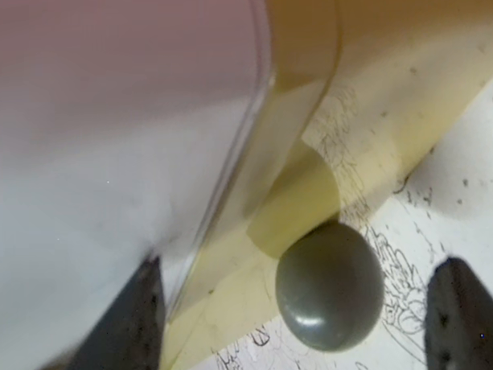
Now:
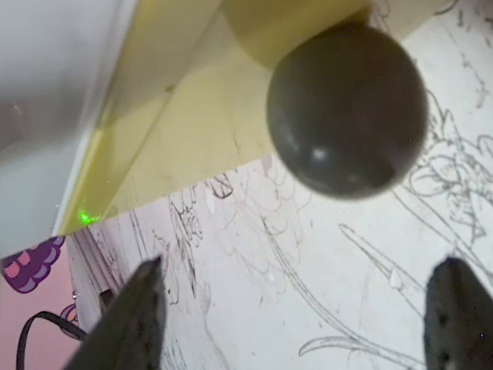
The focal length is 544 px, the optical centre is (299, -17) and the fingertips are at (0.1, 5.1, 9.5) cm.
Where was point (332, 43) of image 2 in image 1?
[312, 242]
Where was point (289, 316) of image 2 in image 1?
out of view
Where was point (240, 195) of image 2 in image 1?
[276, 342]
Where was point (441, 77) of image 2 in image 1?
[405, 240]
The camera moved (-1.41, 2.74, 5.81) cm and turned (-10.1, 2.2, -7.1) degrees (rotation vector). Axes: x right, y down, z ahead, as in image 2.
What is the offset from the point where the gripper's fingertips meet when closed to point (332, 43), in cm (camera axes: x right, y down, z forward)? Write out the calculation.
Match in image 1: (312, 242)
Lens distortion: small, but non-square pixels can throw off triangulation
Depth: about 9.4 cm
Right of the camera = (x - centre x) * depth / focal length = (332 - 299) * 9.4 / 544 = 0.6 cm
Down from the camera = (y - centre y) * depth / focal length = (43 - (-17)) * 9.4 / 544 = 1.0 cm
Offset = (right, down, depth) - fingertips = (0.6, 1.0, 9.4) - (0.1, 5.1, 9.5) = (0.5, -4.1, -0.1) cm
Between the fingers? no
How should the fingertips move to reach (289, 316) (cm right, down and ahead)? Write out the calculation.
Match in image 1: out of view, so can't triangulate
Depth: about 21.0 cm
Right of the camera: about -0.4 cm
Down from the camera: about 12.0 cm
Offset = (right, down, depth) - fingertips = (-0.4, 12.0, 21.0) - (0.1, 5.1, 9.5) = (-0.5, 6.9, 11.5) cm
Between the fingers? no
